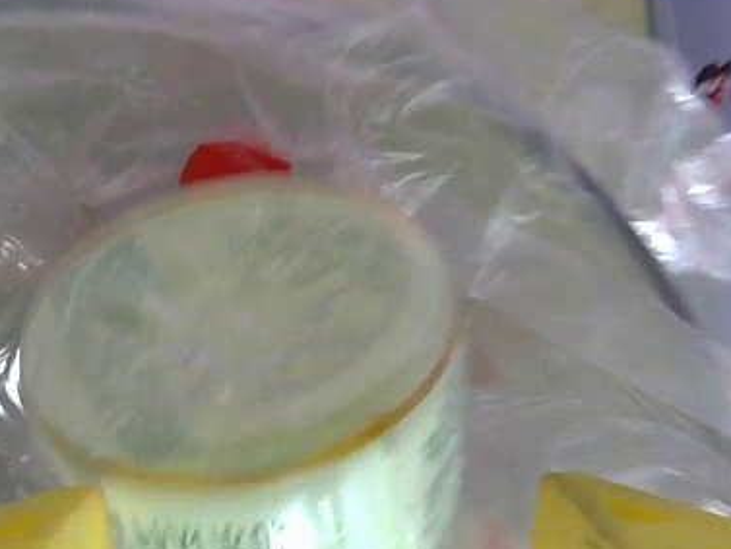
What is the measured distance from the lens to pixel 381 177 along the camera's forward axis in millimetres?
174

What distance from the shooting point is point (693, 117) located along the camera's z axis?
19.0 centimetres

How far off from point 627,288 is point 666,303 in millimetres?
11

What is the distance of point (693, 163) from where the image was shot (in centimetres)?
18.8

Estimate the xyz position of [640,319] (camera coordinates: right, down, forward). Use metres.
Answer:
(0.060, 0.010, 0.172)

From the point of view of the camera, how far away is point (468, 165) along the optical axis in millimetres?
172

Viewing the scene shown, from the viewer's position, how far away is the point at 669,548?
7.5 cm

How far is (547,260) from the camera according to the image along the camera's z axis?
0.575 feet

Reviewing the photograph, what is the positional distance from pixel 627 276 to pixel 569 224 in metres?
0.017

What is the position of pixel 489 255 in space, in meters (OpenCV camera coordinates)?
(0.028, -0.005, 0.178)

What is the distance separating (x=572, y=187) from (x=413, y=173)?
3.5 centimetres

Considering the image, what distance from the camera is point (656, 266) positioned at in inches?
6.84

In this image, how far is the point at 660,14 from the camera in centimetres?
55.9

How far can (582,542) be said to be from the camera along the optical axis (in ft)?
0.266

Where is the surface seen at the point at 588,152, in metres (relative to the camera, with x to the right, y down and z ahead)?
(0.050, -0.028, 0.172)
